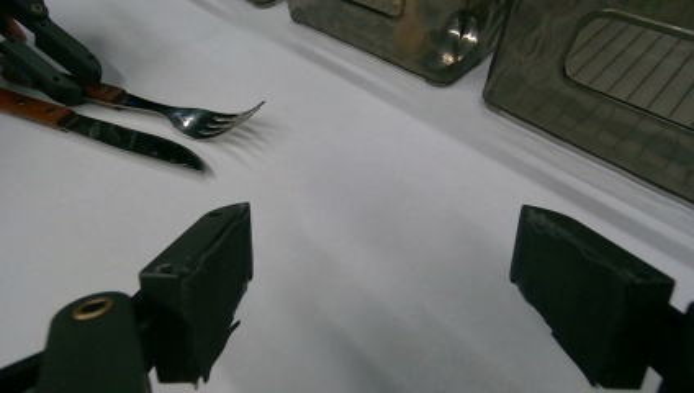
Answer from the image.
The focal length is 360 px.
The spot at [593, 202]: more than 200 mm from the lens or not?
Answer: Nope.
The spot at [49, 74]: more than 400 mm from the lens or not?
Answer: Nope.
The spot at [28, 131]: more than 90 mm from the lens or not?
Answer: Yep.
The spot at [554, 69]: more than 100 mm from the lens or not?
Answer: Yep.
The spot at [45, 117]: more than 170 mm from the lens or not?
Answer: Yep.
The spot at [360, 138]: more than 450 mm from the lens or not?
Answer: Nope.
